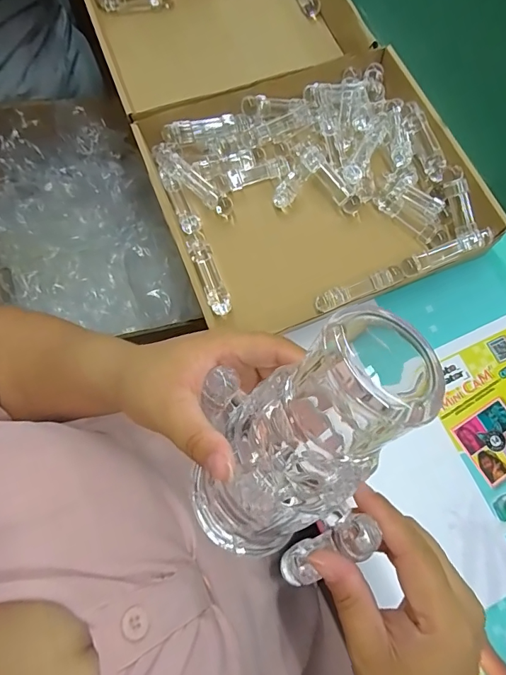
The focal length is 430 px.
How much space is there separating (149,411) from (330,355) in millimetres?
121

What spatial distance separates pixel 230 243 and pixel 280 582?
1.164 feet

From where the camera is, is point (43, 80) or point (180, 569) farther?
point (43, 80)

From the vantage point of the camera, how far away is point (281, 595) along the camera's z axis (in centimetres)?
43.2

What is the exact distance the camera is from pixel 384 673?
21.2 cm

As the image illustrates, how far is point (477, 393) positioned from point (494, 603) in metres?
0.179

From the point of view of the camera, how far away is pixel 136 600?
10.02 inches

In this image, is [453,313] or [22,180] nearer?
[453,313]

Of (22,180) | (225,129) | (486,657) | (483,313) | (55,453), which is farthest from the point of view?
(22,180)

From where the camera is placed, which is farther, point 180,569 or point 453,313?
point 453,313

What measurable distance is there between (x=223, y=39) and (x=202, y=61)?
0.047 m

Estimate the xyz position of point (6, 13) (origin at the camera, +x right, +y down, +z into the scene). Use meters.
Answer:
(-0.369, -0.494, 0.663)

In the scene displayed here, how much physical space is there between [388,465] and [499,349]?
168 mm

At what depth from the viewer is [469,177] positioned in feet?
1.412

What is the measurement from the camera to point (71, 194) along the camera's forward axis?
737 mm

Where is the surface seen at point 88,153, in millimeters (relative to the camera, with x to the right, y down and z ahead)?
(-266, -306, 720)

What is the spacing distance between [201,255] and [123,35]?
1.310 feet

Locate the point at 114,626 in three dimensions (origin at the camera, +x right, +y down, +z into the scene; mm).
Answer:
(-70, 149, 242)

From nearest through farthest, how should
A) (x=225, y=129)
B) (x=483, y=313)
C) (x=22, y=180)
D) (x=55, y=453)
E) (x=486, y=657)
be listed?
(x=55, y=453), (x=486, y=657), (x=483, y=313), (x=225, y=129), (x=22, y=180)

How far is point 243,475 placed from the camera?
21.9 centimetres

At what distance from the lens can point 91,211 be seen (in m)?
0.735

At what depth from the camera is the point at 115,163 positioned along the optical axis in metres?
0.775

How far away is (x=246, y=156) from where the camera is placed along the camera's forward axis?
1.573ft
